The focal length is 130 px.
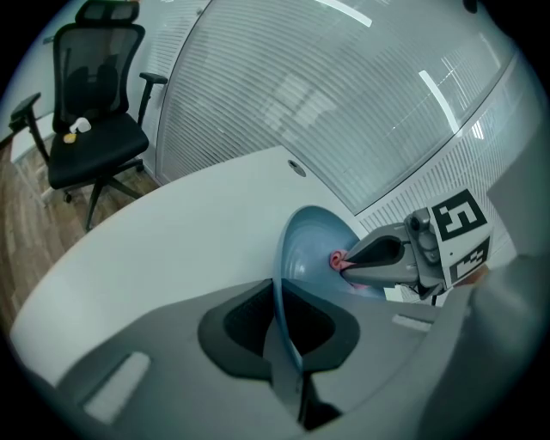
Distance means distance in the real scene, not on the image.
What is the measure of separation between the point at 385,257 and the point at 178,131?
0.96 meters

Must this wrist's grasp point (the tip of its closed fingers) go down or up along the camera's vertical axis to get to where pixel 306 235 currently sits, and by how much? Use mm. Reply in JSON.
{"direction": "up", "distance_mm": 30}

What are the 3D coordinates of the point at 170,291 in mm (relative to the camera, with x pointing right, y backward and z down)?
(-72, -67, 50)

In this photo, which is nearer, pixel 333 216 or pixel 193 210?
pixel 193 210

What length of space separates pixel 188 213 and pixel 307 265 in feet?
0.47

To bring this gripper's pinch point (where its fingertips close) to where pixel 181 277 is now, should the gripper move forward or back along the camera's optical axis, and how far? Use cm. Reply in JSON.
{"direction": "back", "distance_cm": 3.3}

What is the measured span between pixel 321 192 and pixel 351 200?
0.19 m

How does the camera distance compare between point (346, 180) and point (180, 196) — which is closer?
point (180, 196)

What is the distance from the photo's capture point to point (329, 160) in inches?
16.51

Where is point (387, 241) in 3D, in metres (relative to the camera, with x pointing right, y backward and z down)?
(0.155, -0.147, 0.032)

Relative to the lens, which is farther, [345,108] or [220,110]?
[220,110]

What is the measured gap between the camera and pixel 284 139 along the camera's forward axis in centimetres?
42.8

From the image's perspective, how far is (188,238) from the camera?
0.10 metres

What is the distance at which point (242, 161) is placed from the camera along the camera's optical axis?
0.20m

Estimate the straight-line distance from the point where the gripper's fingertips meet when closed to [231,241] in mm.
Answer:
60

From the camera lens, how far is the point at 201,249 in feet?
0.32

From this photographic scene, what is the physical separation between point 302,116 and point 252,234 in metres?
0.44

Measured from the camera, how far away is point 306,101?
1.092 ft

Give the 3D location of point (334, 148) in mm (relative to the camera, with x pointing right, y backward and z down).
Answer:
(203, -392, -240)

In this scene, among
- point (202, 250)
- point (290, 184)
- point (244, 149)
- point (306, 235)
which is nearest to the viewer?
point (202, 250)

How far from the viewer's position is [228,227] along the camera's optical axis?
0.409 ft

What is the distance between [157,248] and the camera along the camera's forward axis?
75 millimetres

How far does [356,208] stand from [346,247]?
354mm

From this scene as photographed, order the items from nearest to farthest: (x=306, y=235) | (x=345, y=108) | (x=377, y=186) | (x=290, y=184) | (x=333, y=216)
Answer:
(x=306, y=235)
(x=333, y=216)
(x=290, y=184)
(x=345, y=108)
(x=377, y=186)

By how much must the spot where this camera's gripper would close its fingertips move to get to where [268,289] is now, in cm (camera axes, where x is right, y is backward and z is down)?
(-1.4, 1.3, 0.4)

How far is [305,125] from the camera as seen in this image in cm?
37.9

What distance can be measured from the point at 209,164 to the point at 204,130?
170 mm
